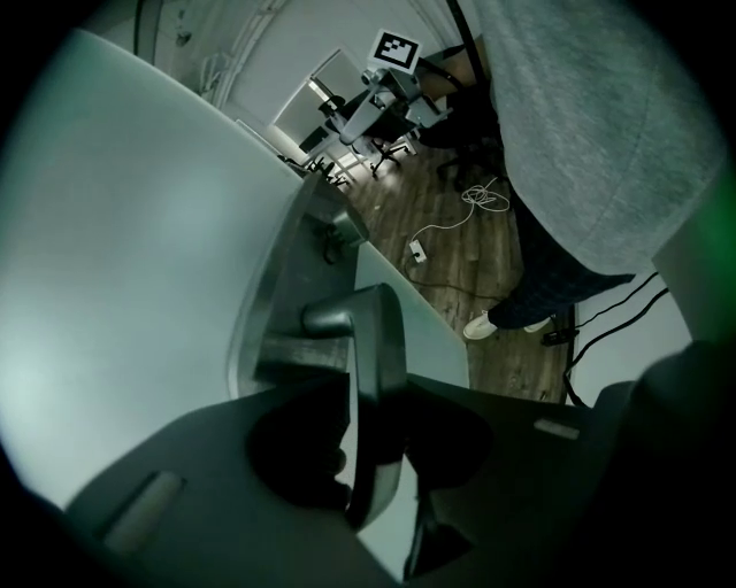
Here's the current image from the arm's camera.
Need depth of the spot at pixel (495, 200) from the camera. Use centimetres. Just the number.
105.2

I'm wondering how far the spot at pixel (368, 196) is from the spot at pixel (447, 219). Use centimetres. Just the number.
120.4

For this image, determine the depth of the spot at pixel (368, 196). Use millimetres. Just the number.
2053

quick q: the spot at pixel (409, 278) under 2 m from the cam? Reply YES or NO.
YES

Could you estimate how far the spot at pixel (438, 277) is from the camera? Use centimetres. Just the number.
112.2

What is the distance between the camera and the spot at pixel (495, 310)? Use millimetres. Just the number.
728

